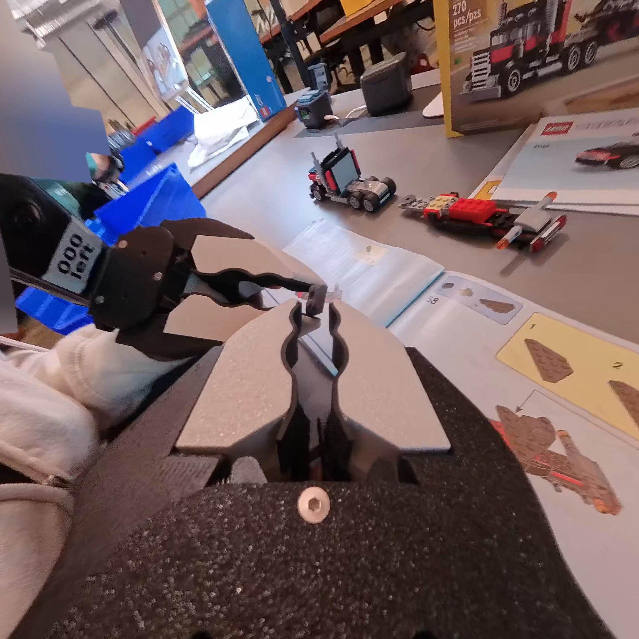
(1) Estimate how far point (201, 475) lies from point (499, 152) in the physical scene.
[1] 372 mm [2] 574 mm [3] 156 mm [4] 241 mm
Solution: 1
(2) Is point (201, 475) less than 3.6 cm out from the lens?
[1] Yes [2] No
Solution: 2
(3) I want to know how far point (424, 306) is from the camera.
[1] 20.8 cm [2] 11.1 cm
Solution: 1
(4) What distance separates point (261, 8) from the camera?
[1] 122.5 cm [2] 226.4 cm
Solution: 2
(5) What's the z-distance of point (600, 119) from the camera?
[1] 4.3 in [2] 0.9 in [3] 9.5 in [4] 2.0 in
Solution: 3
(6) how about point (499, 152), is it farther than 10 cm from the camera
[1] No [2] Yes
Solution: 2
